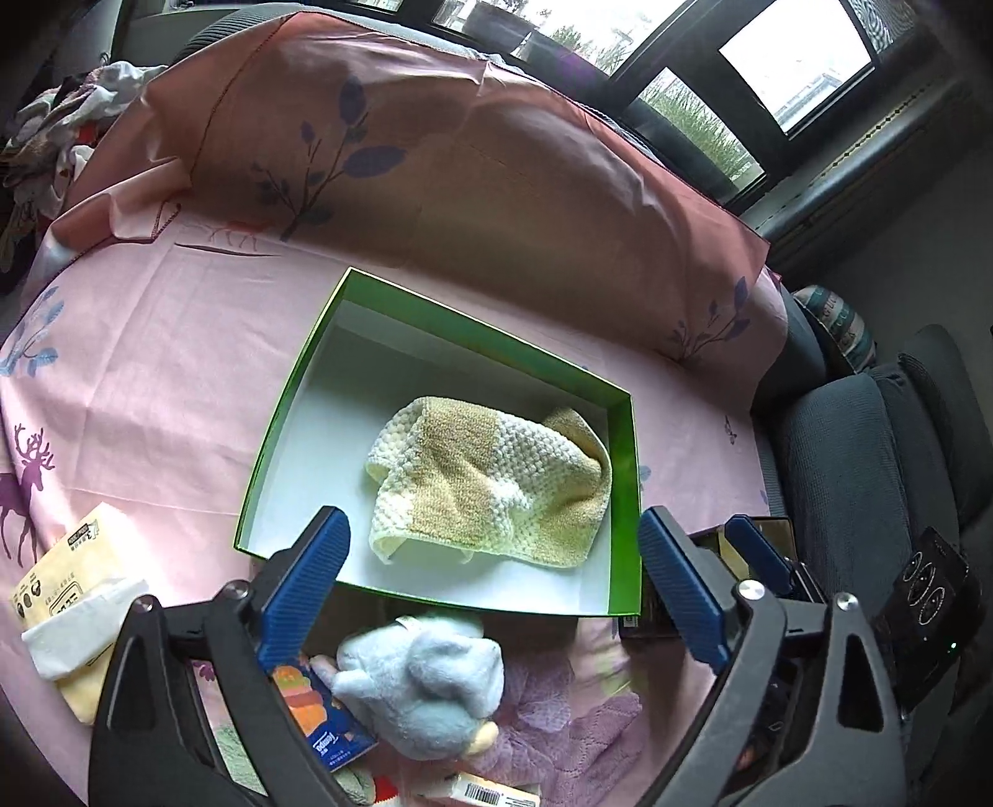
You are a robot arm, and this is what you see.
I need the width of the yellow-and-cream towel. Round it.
0.11 m
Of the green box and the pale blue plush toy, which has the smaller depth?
The pale blue plush toy
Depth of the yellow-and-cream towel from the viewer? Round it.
0.27 m
